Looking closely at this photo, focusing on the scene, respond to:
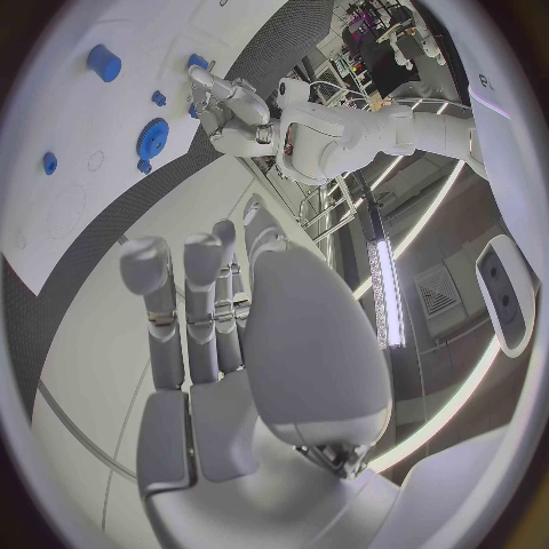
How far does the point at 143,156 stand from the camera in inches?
6.74

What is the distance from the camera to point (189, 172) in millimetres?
452

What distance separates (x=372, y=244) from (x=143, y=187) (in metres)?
0.81

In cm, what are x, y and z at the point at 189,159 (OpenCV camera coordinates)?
(-23.9, -27.6, 37.9)

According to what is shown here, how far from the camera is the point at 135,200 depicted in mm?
258

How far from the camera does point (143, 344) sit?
2.918ft

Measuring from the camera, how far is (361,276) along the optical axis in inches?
98.53

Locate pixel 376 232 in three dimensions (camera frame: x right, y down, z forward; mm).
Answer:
(476, -149, 582)

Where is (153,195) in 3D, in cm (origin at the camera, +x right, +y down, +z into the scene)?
(-31.2, -17.3, 33.0)

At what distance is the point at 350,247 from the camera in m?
2.81

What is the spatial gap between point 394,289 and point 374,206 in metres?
0.32

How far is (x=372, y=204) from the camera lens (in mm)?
609

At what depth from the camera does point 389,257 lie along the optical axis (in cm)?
53.3

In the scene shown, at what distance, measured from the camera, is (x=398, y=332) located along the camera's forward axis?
1.493 ft
